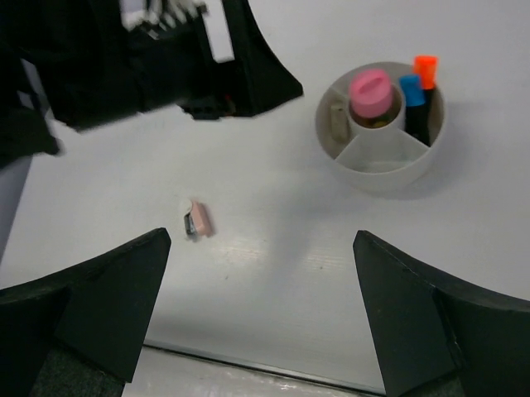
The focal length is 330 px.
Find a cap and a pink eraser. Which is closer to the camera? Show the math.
Cap: pixel (370, 87), depth ≈ 32.4 cm
Pink eraser: pixel (199, 215), depth ≈ 51.7 cm
Comparison: 32.4 < 51.7
Closer to the camera: cap
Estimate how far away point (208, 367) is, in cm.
46.1
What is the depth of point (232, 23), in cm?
25.1
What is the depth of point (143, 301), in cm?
12.4
